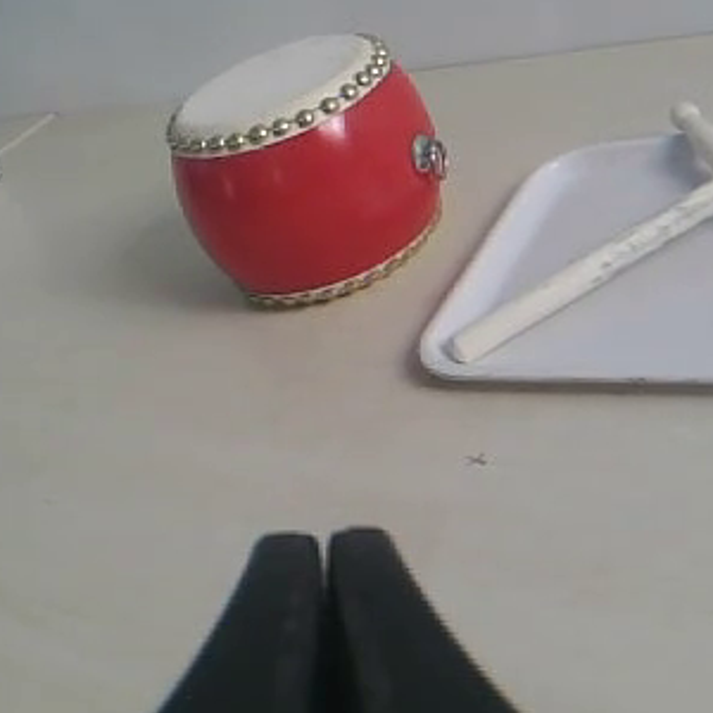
Input: What's the drum near (310,150)'s width? I need it in centimeters. A rough figure will do.
Output: Measured across, the drum near (310,150) comes to 14 centimeters.
